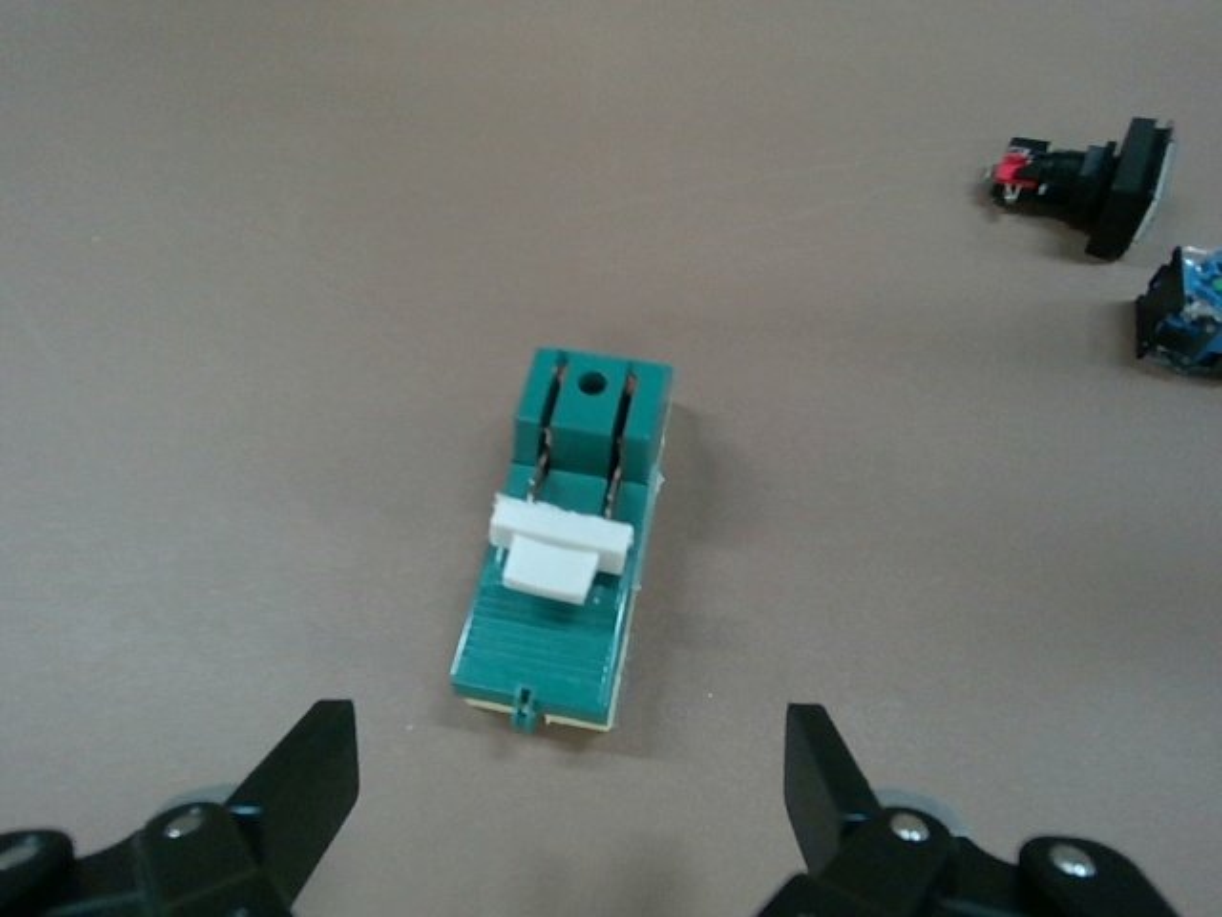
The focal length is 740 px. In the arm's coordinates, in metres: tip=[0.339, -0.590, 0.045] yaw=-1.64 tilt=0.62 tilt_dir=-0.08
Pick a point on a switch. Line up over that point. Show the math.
Switch: at (568, 545)
Where the gripper would land: (581, 779)
Offset right in the picture ≈ -0.002 m
Offset up in the picture ≈ 0.052 m
Picture right, in the arm's axes = (cos(yaw), sin(yaw)) = (cos(-1.64), sin(-1.64)) = (-0.069, -0.998)
Picture up, in the arm's axes = (-sin(yaw), cos(yaw)) = (0.998, -0.069)
Move = offset right × picture right + offset up × picture up = -0.002 × (-0.069, -0.998) + 0.052 × (0.998, -0.069) = (0.052, -0.002) m
Goal = tip + move = (0.339, -0.590) + (0.052, -0.002) = (0.391, -0.592) m
Distance to move = √(0.052² + (-0.002)²) = 0.052 m
Already lined up (within 0.02 m)? 0.052 ≥ 0.02, so no
